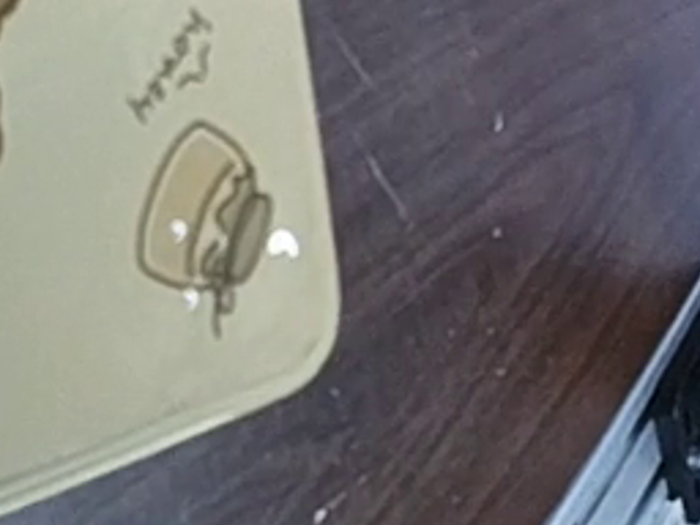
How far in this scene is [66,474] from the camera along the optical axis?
98mm

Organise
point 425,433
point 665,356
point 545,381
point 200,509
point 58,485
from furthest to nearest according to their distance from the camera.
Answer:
point 665,356, point 545,381, point 425,433, point 200,509, point 58,485

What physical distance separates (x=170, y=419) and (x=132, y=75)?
0.042 meters

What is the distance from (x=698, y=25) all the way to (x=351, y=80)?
0.264 metres

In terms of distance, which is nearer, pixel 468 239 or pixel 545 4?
pixel 468 239

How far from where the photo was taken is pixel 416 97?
0.774 feet

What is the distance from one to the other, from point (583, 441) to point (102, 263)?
0.768 ft

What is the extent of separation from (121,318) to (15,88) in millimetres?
29

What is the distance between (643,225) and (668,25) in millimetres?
99

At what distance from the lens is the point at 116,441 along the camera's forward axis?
0.334ft

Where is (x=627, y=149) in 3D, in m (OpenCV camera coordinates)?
(0.104, -0.043, 0.335)

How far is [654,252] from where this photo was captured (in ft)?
1.153

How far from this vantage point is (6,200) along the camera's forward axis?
9.4 cm

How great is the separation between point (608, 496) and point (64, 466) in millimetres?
259

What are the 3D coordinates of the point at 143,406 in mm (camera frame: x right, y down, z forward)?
(-24, 17, 105)

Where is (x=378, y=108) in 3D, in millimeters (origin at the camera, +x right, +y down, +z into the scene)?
(7, -38, 224)

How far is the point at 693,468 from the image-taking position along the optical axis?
0.356 meters

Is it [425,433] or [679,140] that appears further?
[679,140]

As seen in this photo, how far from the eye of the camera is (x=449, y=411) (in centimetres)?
24.2

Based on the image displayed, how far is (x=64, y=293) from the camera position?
0.099m

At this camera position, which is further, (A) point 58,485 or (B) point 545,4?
(B) point 545,4

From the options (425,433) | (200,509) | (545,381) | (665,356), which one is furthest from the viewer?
(665,356)

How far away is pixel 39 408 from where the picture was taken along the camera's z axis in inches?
3.73
